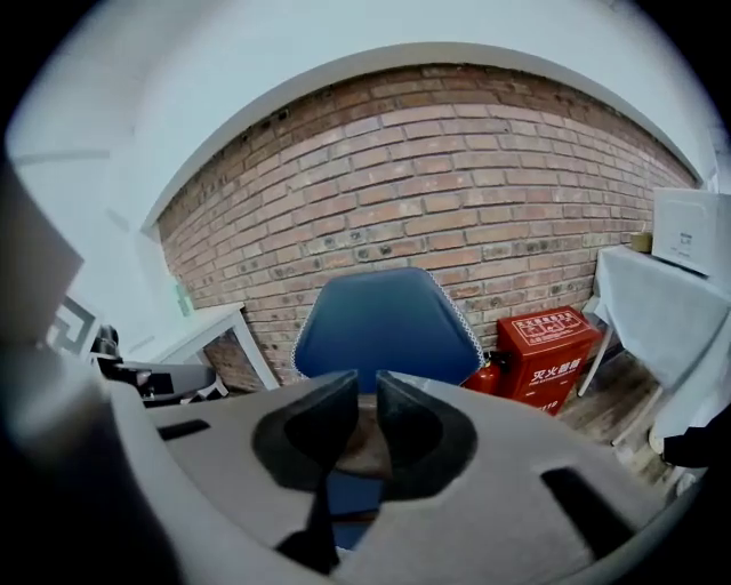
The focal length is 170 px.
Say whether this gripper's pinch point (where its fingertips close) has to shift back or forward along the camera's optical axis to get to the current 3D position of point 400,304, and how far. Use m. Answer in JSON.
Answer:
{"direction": "forward", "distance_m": 0.272}

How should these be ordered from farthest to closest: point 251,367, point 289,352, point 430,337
point 251,367, point 289,352, point 430,337

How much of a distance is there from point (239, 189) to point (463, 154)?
0.823 meters

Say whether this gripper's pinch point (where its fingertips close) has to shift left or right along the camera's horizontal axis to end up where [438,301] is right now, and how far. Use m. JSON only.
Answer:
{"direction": "right", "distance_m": 0.160}

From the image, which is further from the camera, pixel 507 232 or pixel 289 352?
pixel 289 352

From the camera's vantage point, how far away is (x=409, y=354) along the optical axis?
367 mm

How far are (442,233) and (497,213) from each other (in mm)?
194

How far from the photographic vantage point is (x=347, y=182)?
0.488 m

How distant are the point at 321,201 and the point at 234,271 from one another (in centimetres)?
52.4

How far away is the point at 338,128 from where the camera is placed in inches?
17.01

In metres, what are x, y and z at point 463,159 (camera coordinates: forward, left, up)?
(0.407, -0.287, 0.386)

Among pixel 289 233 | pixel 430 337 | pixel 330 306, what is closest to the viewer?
pixel 430 337

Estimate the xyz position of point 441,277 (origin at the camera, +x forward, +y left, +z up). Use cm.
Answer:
(53.5, -24.1, 3.5)

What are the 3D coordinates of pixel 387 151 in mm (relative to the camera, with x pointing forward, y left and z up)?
(439, -61, 412)

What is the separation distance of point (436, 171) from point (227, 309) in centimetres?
98.8

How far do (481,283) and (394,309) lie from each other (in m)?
0.353

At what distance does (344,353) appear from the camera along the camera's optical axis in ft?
1.334

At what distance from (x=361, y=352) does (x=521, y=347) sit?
46.8cm

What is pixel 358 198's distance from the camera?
0.501 m

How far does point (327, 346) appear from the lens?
0.417 m

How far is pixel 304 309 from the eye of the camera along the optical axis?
0.664m

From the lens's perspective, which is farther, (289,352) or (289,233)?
(289,352)

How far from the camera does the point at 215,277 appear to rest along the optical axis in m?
0.710

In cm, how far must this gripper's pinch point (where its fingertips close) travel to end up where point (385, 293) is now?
29.1

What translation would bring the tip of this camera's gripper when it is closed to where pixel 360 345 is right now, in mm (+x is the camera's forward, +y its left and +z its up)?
(291, 10, -85)

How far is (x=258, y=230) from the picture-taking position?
0.591m

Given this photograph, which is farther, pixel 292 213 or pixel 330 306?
pixel 292 213
